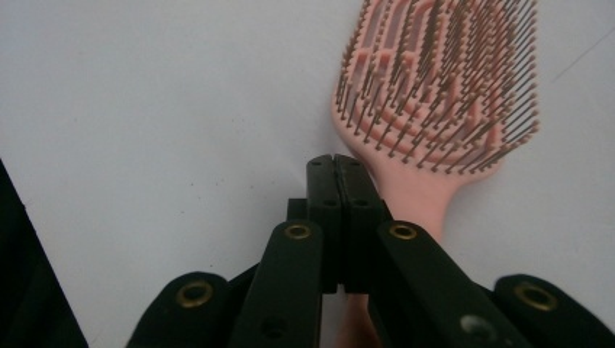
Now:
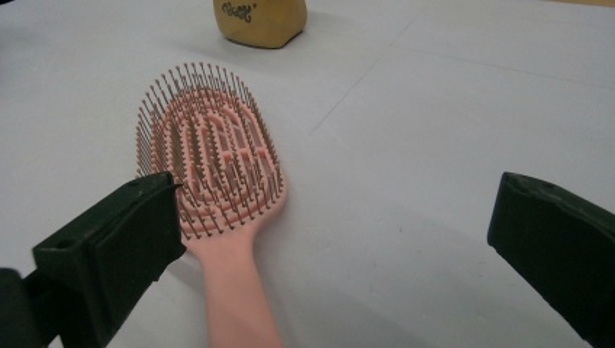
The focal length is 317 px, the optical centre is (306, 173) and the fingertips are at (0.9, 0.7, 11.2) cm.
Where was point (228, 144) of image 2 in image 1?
[462, 63]
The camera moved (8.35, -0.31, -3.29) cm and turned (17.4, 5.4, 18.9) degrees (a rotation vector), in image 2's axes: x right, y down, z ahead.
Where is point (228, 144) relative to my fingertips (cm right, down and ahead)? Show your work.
Match in image 1: (462, 63)
Lens distortion: small
Corrected for the turn = (462, 63) rotated by (-17.4, -5.4, -18.9) degrees = (393, 129)
Shift in x = 393 − 228 = 165 px
Pixels from centre = 393 − 306 = 87 px
Depth = (focal length × move right − pixels from centre × move ahead) ÷ shift = (317 × 8.35 − 87 × (-3.29)) ÷ 165 = (2646.95 − (-286.23)) ÷ 165 = 2933.18 ÷ 165 = 17.8 cm
Right of the camera = (x − centre x) × depth ÷ focal length = (228 − 306) × 17.8 ÷ 317 = -4.4 cm
Down from the camera = (y − centre y) × depth ÷ focal length = (144 − 173) × 17.8 ÷ 317 = -1.6 cm
From the fingertips = (right, down, depth) − fingertips = (-4.4, -1.6, 17.8) − (0.9, 0.7, 11.2) = (-5.3, -2.3, 6.6) cm
Between the fingers? no
